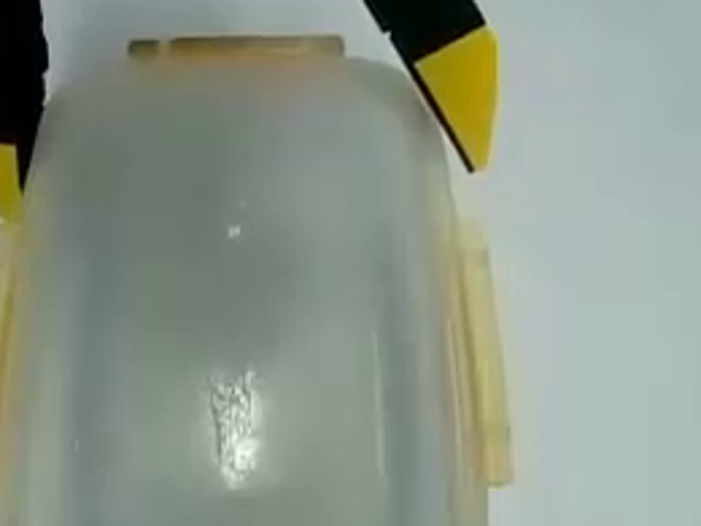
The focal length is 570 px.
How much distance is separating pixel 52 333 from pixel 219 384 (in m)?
0.038

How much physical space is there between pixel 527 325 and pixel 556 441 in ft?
0.147

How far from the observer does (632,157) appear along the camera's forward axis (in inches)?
10.21

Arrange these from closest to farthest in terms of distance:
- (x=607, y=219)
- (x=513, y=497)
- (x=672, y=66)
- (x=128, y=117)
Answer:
(x=128, y=117) < (x=513, y=497) < (x=607, y=219) < (x=672, y=66)

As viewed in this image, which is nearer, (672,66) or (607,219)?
(607,219)

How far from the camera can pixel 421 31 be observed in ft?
0.386

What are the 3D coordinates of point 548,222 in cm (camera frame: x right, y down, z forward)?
(8.5, -1.8, 23.2)

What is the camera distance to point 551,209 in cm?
23.5

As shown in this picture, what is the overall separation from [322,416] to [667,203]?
224 millimetres

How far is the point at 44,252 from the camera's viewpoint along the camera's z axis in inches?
4.54

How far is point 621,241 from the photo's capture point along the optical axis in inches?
9.27

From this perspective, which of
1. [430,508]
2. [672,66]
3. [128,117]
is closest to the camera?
[430,508]

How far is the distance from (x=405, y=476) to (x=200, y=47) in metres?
0.120

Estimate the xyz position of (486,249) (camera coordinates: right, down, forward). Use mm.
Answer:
(53, -6, 218)

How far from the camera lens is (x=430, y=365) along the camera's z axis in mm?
121

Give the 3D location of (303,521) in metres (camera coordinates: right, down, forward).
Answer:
(-0.008, 0.051, 0.104)

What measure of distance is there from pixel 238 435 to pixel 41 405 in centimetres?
4.2

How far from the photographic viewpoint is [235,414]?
10.9cm

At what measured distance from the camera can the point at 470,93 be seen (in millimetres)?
132

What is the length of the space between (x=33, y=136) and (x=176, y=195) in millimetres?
46

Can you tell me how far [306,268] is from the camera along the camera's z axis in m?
0.124

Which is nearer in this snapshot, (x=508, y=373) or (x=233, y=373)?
(x=233, y=373)

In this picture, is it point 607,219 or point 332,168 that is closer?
point 332,168
